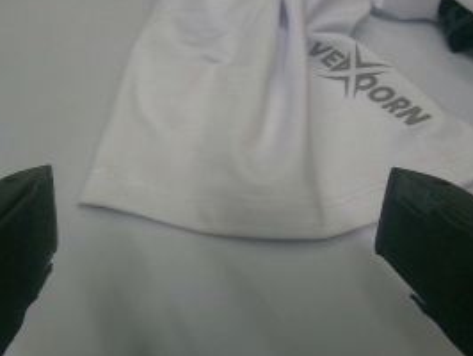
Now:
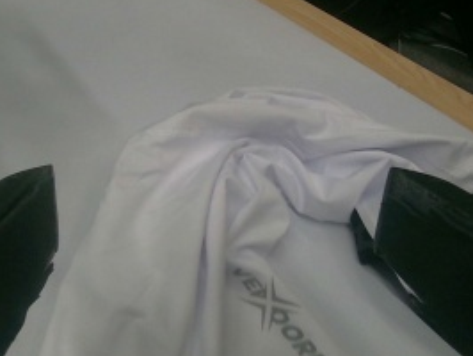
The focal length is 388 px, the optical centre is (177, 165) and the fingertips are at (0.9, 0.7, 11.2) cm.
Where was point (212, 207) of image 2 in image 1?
out of view
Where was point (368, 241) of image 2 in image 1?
[467, 15]
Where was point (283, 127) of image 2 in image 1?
out of view
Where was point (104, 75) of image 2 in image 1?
out of view
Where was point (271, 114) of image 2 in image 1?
out of view
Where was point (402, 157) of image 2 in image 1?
out of view
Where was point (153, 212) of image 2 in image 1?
out of view
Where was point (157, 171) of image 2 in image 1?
out of view
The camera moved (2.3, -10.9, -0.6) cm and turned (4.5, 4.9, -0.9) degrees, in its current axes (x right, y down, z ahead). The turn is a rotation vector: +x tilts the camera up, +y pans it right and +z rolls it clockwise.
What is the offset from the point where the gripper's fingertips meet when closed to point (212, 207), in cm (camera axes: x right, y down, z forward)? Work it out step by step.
Match in image 1: out of view, so can't triangulate
Depth by eye ≈ 23.9 cm
Right of the camera = (x - centre x) * depth / focal length = (212 - 177) * 23.9 / 388 = 2.2 cm
Down from the camera = (y - centre y) * depth / focal length = (207 - 165) * 23.9 / 388 = 2.6 cm
From the fingertips = (right, down, depth) - fingertips = (2.2, 2.6, 23.9) - (0.9, 0.7, 11.2) = (1.3, 1.9, 12.7) cm
Between the fingers? no
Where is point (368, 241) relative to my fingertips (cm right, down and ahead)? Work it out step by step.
Match in image 1: (467, 15)
Lens distortion: small
With the camera's turn undone = (467, 15) rotated by (-4.5, -4.9, 0.9) degrees = (414, 60)
Shift in y = 60 - 241 = -181 px
Pixels from centre = 60 - 165 = -105 px
Depth = (focal length * move down - pixels from centre * move ahead) / shift = (388 * (-10.9) - (-105) * (-0.6)) / (-181) = (-4229.2 - 63) / (-181) = -4292.2 / (-181) = 23.7 cm
Right of the camera = (x - centre x) * depth / focal length = (368 - 177) * 23.7 / 388 = 11.7 cm
Down from the camera = (y - centre y) * depth / focal length = (241 - 165) * 23.7 / 388 = 4.6 cm
From the fingertips = (right, down, depth) - fingertips = (11.7, 4.6, 23.7) - (0.9, 0.7, 11.2) = (10.8, 3.9, 12.5) cm
Between the fingers? no
